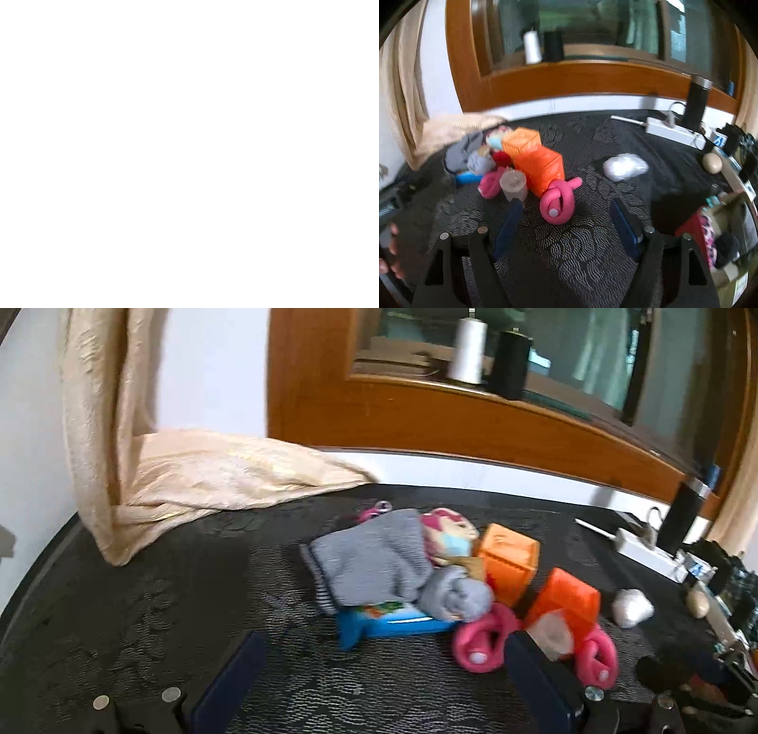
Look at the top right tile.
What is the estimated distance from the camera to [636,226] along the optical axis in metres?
0.07

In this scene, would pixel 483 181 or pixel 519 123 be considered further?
pixel 519 123

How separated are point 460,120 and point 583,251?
1.636ft

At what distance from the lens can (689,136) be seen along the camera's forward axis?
271 mm

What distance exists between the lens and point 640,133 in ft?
1.07

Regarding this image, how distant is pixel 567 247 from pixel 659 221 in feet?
0.43

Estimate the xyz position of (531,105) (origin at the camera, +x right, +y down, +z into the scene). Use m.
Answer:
(-0.106, -0.179, 0.431)

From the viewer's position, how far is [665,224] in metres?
0.16

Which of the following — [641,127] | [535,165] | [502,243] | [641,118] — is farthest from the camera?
[641,118]

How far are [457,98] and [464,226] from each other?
0.44 m

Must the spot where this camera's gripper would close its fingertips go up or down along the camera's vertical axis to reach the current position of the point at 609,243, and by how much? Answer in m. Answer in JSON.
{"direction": "down", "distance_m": 0.063}

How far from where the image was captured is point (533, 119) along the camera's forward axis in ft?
1.41

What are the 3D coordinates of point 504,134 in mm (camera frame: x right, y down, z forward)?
(-123, -54, 273)

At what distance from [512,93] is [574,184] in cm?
35.1

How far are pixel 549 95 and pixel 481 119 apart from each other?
0.24 meters

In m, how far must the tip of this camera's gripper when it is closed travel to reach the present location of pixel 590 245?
0.07

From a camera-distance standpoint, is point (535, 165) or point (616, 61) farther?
point (616, 61)

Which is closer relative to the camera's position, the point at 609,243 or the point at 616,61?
the point at 609,243

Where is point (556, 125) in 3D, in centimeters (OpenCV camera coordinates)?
(-2.3, -9.2, 36.5)

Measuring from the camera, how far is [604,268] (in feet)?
0.42

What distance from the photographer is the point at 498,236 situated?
0.07 meters

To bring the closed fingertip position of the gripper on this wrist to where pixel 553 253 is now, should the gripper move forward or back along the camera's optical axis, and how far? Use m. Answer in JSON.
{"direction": "forward", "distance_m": 0.020}

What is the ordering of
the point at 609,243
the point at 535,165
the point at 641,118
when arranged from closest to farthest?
1. the point at 609,243
2. the point at 535,165
3. the point at 641,118

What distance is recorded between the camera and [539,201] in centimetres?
20.9

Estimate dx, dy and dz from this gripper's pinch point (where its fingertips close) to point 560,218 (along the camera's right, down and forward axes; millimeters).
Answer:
(-7, 33, 41)

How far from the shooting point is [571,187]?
0.688ft

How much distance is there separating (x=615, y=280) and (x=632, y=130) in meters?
0.33
